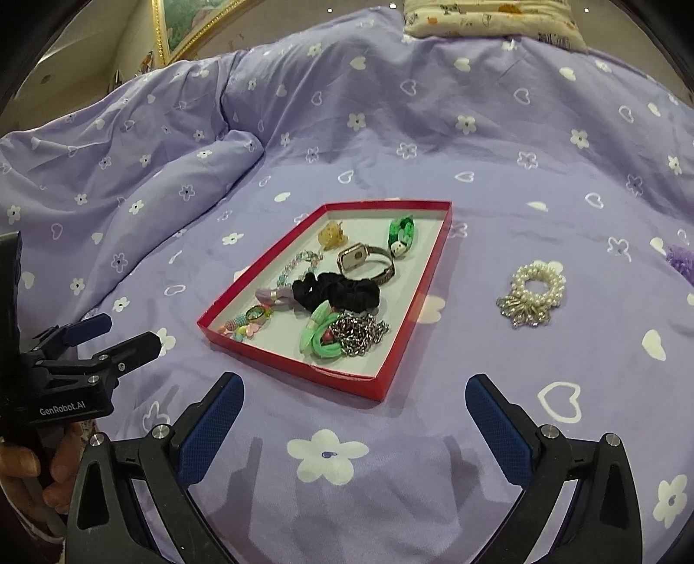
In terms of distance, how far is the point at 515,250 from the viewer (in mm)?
263

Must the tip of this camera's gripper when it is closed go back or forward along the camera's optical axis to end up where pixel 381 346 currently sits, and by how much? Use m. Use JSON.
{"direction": "forward", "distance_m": 0.080}

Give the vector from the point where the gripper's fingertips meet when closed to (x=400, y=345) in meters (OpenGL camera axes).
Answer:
(0.033, 0.002, -0.058)

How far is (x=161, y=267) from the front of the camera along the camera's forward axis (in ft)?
1.423

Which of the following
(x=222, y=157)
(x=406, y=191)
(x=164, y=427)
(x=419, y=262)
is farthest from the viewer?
(x=222, y=157)

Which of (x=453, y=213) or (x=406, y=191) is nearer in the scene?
(x=453, y=213)

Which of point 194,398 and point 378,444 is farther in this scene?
point 194,398

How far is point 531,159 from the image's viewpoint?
14.64 inches

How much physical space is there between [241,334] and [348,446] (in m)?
0.171

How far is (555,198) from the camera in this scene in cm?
31.3

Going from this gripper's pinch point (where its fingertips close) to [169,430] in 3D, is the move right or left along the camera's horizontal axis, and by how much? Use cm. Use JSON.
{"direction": "left", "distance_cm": 6.0}

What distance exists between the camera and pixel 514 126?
376 millimetres

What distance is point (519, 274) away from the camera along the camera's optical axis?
0.225m

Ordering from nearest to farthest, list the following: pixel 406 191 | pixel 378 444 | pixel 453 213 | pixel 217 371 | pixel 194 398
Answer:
pixel 378 444 < pixel 194 398 < pixel 217 371 < pixel 453 213 < pixel 406 191

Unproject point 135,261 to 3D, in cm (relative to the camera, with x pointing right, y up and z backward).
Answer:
(-50.6, 8.4, -46.8)

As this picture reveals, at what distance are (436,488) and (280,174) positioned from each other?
0.689 metres

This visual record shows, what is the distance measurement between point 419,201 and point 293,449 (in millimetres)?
341

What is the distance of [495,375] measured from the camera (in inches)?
6.38

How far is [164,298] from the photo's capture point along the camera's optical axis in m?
0.337

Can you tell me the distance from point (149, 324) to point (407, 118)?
595 mm

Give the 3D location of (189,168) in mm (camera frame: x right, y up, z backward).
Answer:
(-436, 346, -554)

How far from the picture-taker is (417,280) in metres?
0.266

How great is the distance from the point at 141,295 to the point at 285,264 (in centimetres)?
29.0

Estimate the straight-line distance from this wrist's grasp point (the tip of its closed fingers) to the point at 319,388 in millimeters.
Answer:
68

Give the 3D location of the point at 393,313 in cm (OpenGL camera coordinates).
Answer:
(3.6, -1.4, -23.7)

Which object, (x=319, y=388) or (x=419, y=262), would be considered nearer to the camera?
(x=319, y=388)

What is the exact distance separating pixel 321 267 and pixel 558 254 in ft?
0.942
